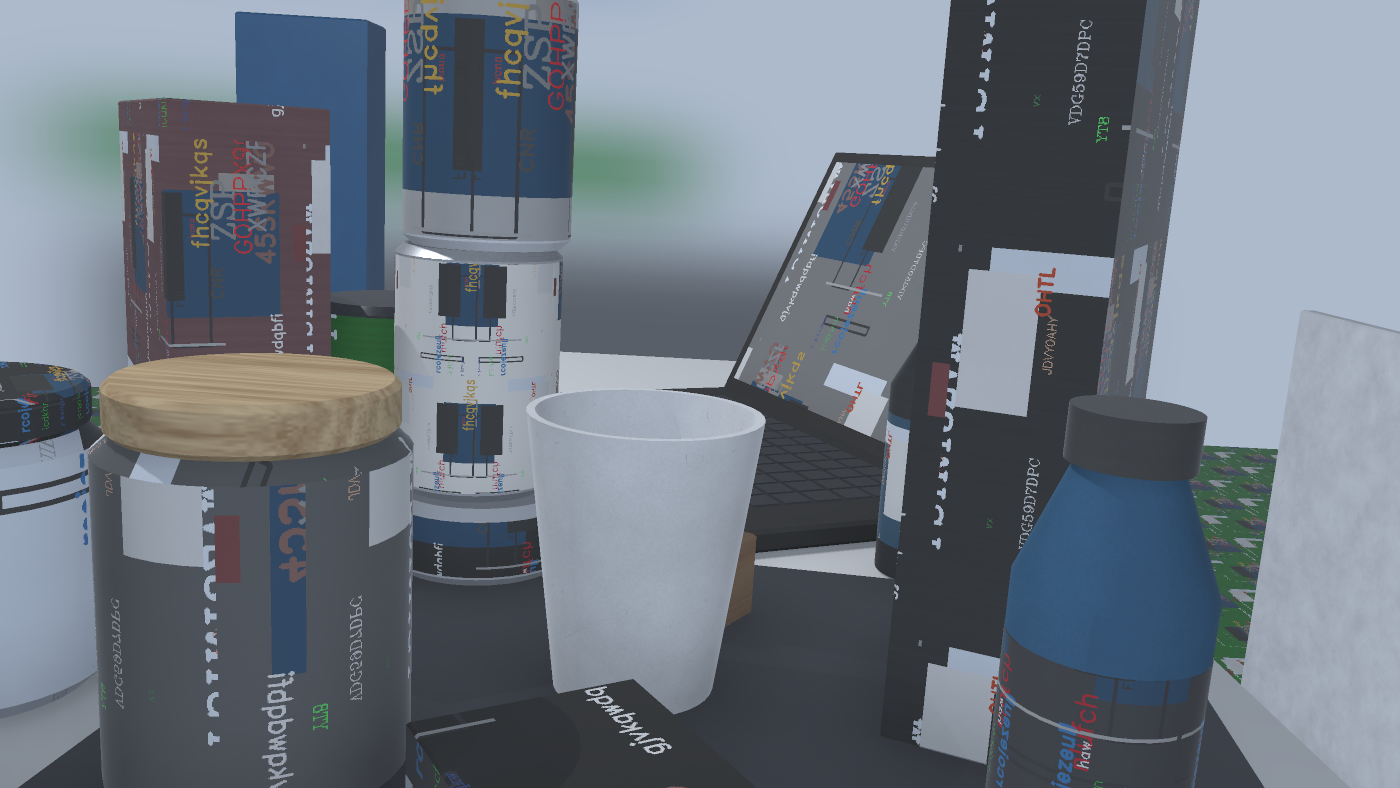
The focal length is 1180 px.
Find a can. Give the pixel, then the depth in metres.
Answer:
[474, 364], 0.503 metres

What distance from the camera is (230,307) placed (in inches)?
17.71

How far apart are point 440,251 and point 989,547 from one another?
25.9 centimetres

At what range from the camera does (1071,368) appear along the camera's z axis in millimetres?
356

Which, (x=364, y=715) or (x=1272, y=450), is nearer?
(x=364, y=715)

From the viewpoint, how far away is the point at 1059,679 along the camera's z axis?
266mm

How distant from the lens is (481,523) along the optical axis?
0.508 metres

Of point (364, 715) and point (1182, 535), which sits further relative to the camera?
point (364, 715)

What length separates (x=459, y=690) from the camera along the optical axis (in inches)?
16.45

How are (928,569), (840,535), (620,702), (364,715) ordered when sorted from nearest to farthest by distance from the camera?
(364,715) → (620,702) → (928,569) → (840,535)

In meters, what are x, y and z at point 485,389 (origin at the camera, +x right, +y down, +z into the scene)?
(-0.092, -0.002, 0.506)

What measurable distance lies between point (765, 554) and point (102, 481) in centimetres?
33.9

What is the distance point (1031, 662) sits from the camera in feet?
0.893

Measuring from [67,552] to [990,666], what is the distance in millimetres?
302

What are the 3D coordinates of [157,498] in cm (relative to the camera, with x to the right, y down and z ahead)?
(-13.7, 2.6, 29.8)

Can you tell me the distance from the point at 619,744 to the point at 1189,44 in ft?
1.161

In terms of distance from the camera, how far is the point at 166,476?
29.8cm

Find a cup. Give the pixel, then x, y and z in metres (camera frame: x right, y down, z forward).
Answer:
(640, 533), at (-0.019, 0.045, 0.383)

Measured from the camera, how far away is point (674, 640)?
1.309 ft
